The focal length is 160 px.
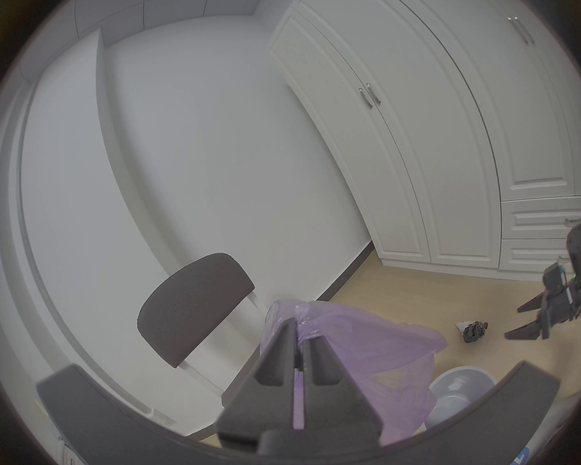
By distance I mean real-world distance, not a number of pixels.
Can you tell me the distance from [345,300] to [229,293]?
2.833 ft

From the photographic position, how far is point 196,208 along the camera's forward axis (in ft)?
2.619

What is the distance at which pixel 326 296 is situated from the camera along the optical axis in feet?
3.784

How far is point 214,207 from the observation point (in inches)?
33.15

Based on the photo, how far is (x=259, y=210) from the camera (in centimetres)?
95.5

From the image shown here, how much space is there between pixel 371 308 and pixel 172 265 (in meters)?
1.098

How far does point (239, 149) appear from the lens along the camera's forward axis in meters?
0.900

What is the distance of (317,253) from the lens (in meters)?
1.130

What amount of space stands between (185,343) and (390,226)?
113.0 centimetres

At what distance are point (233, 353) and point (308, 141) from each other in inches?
56.27

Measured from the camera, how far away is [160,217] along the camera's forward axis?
71.1cm

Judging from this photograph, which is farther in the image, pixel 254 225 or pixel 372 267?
pixel 372 267

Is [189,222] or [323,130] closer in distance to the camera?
[189,222]

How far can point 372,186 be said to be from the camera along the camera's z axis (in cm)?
86.7

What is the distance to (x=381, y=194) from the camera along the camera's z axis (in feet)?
2.797

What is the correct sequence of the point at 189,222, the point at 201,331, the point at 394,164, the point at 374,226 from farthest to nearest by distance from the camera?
the point at 374,226 > the point at 189,222 > the point at 394,164 > the point at 201,331

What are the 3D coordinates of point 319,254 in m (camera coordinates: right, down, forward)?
(0.207, 0.154, 1.140)

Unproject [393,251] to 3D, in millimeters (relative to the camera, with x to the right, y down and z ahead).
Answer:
(700, 124, 988)

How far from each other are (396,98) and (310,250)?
3.207 ft

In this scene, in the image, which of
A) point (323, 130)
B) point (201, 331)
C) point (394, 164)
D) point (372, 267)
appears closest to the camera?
point (201, 331)

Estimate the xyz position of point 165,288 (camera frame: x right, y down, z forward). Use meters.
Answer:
(-0.360, 0.157, 0.388)

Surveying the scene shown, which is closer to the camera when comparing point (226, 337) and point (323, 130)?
point (226, 337)

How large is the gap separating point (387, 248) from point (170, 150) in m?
1.483
